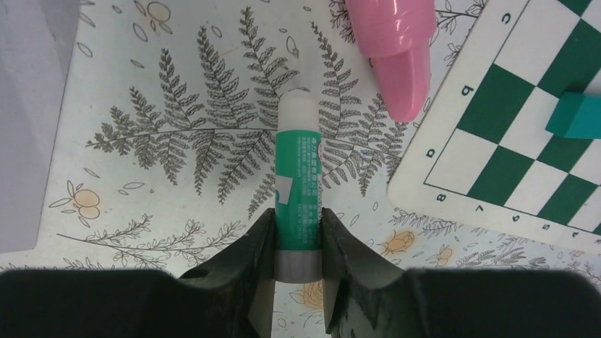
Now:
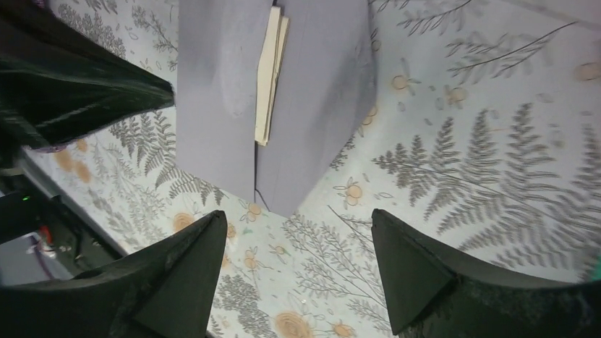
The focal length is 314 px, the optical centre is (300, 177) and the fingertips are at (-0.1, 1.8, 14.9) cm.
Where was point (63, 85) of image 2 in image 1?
out of view
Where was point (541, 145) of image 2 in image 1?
[280, 59]
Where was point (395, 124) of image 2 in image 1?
[91, 81]
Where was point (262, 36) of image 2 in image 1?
out of view
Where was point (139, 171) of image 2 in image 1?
out of view
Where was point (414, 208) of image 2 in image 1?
[179, 185]
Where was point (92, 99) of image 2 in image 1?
out of view
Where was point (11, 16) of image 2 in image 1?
out of view
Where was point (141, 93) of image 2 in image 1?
out of view
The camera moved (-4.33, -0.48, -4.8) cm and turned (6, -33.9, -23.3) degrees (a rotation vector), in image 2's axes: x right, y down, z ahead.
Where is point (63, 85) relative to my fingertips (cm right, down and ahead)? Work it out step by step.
Same point in image 1: out of view, so can't triangulate
Depth ~ 16.7 cm
Right of the camera ~ -12.8 cm
Down from the camera ~ -4.9 cm
Offset = (right, down, depth) - fingertips = (-12.8, -4.9, 16.7) - (-0.1, 1.8, 14.9) = (-12.7, -6.7, 1.8) cm
Would the fingertips close on that exact spot? no
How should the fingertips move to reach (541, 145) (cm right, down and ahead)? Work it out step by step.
Same point in image 1: (280, 59)
Lens distortion: small
Without the rotation = (280, 59) rotated by (-6, 33.9, 23.3) degrees = (529, 120)
Shift in y = 120 - 145 = -25 px
Pixels from centre = 120 - 177 = -57 px
Depth = (focal length * move down - pixels from centre * move ahead) / shift = (314 * (-0.48) - (-57) * (-4.8)) / (-25) = (-150.72 - 273.6) / (-25) = -424.32 / (-25) = 17.0 cm
Right of the camera ~ 13.2 cm
Down from the camera ~ -1.7 cm
Offset = (right, down, depth) - fingertips = (13.2, -1.7, 17.0) - (-0.1, 1.8, 14.9) = (13.3, -3.5, 2.1) cm
Would the fingertips close on that exact spot? no
